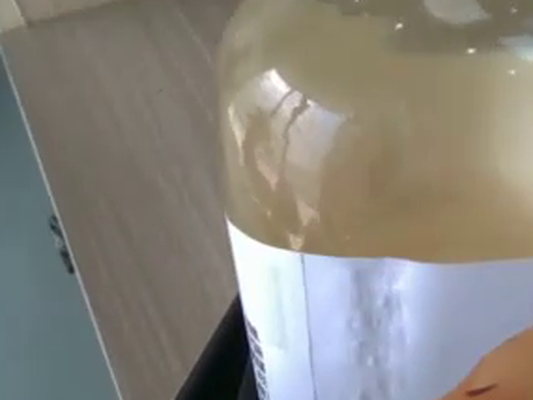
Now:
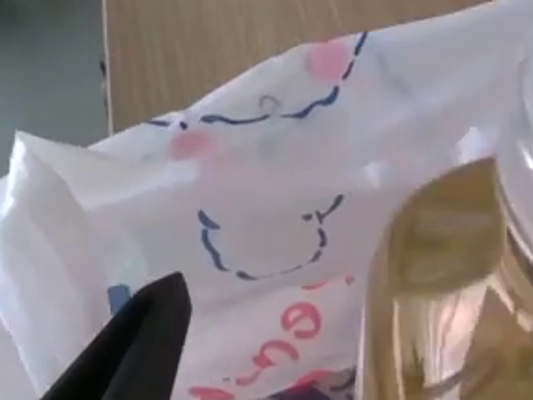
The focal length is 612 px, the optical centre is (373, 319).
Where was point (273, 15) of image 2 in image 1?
[211, 160]
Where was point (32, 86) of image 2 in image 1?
out of view
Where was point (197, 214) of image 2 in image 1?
out of view
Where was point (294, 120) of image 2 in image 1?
hidden
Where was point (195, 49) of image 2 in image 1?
[150, 212]
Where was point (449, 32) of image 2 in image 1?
hidden
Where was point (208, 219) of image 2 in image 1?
out of view
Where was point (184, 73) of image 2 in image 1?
[147, 240]
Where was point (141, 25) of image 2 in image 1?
[93, 197]
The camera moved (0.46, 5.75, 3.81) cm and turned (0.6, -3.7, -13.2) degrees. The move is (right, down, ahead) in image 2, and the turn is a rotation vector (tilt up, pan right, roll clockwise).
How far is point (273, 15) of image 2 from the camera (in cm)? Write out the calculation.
Match in image 1: (211, 160)
Lens distortion: small
Without the rotation = (211, 160) rotated by (-0.6, 3.7, 13.2) degrees = (292, 141)
Disparity in y = 141 - 15 = 126 px
Pixels from centre = 141 - 319 = -178 px
Depth = (focal length · move down - pixels from centre · move ahead) / disparity = (612 · 5.75 - (-178) · 3.81) / 126 = (3519 - (-678.18)) / 126 = 4197.18 / 126 = 33.3 cm
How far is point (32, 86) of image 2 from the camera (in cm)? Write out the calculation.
Match in image 1: out of view, so can't triangulate
Depth by eye ≈ 128.5 cm
